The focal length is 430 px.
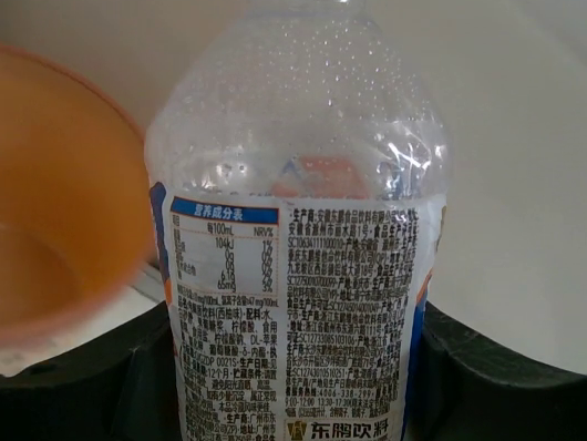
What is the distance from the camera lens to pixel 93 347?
90 mm

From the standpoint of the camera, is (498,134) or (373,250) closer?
(373,250)

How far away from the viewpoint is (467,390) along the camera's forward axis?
5.5cm

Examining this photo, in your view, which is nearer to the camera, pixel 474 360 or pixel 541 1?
pixel 474 360

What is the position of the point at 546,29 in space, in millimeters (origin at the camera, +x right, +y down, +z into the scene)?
(167, -126, 279)

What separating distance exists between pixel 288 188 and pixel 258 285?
1.8 cm

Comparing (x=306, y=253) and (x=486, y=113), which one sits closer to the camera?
(x=306, y=253)

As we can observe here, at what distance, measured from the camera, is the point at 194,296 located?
7.9cm

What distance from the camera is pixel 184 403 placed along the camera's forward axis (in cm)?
8.7

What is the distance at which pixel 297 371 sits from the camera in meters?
0.08

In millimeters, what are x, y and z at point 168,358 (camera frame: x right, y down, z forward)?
(-27, 31, 96)

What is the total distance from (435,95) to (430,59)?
2.7 centimetres

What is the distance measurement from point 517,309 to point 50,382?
1.539 feet

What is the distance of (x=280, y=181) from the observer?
7.5 centimetres

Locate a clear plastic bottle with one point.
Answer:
[304, 243]

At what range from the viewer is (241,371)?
8.0 centimetres

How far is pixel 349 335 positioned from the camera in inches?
3.11

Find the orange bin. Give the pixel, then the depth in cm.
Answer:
[38, 187], 42.7 cm

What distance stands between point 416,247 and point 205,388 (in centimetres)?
4.7
